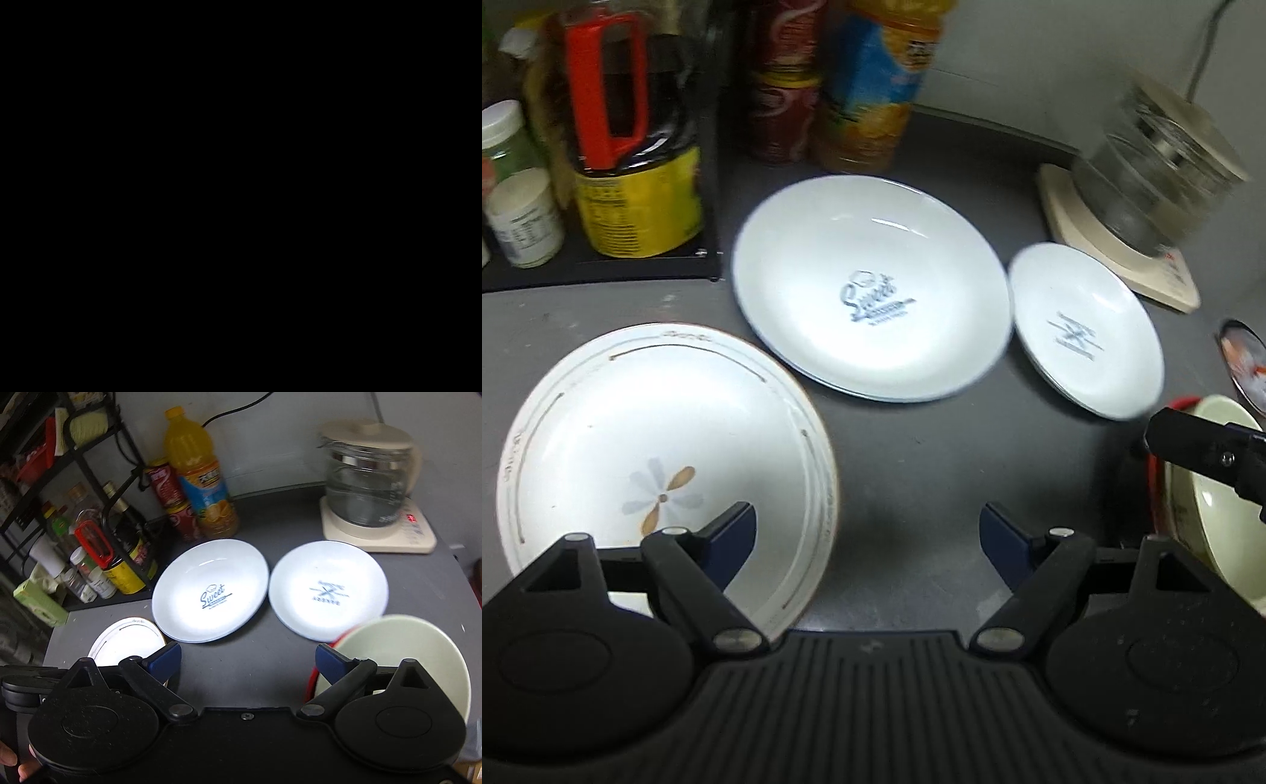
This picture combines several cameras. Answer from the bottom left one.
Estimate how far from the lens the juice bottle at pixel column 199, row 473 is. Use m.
0.349
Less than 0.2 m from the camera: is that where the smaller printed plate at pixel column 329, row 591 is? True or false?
False
